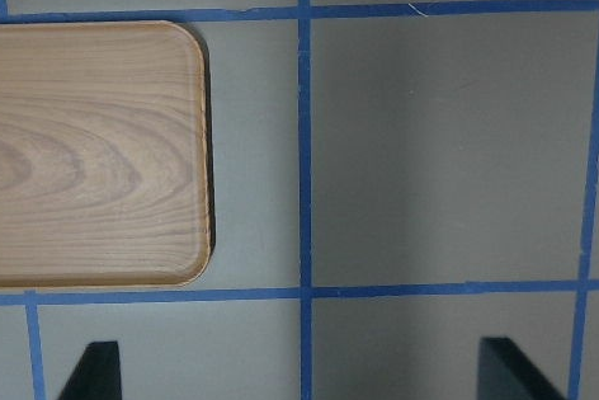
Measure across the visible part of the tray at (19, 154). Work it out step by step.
Real size: about 22.4 cm
Edge pixels: (23, 25), (27, 286)
Size in the image = sqrt((27 - 23)^2 + (286 - 25)^2) = 261 px
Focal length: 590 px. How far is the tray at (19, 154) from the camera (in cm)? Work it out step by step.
Distance from the camera = focal length * real size / size in the image = 590 * 22.4 / 261 = 50.6 cm
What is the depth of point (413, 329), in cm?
52.2
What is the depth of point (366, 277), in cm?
51.3
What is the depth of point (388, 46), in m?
0.47
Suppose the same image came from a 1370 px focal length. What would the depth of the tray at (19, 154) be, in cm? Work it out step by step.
Distance from the camera = focal length * real size / size in the image = 1370 * 22.4 / 261 = 117.6 cm
